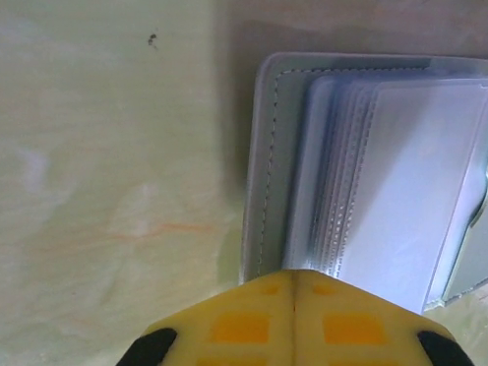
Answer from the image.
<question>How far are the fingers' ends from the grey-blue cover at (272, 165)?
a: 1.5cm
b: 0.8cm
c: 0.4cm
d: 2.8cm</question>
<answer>d</answer>
